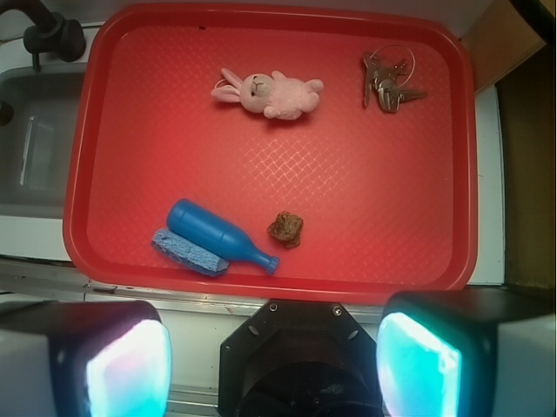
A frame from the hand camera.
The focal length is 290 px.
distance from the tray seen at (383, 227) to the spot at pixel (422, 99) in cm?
14.8 cm.
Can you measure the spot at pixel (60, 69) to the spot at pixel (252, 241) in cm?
30.1 cm.
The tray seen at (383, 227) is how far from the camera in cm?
29.1 cm.
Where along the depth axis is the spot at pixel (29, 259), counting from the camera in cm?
29.3 cm.
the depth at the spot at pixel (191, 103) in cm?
30.4 cm.
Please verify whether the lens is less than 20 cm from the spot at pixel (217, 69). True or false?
False.
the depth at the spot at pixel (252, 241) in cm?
29.0 cm.
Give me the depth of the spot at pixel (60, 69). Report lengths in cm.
31.2 cm.
